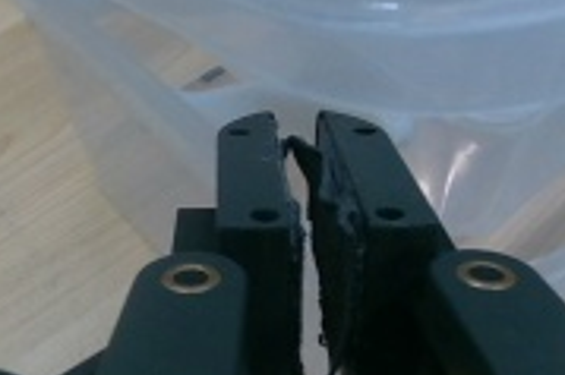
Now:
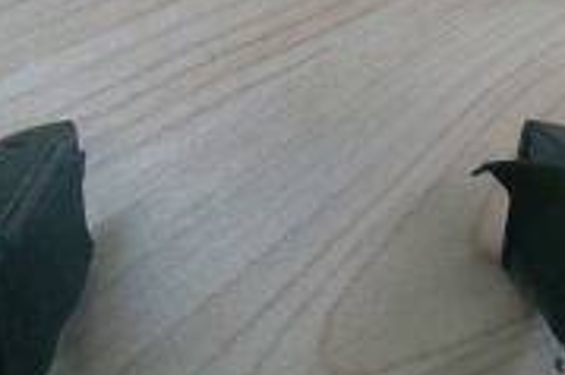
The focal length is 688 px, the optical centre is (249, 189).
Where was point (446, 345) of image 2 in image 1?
out of view
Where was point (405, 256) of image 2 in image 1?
out of view
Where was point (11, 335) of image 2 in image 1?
on the gripper
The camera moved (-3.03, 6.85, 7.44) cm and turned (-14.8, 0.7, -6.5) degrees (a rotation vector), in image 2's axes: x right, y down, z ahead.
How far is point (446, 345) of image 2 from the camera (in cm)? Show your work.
In image 1: out of view, so can't triangulate
Depth by eye ≈ 10.5 cm
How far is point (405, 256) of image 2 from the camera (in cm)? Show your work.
In image 1: out of view, so can't triangulate
Depth by eye ≈ 11.1 cm
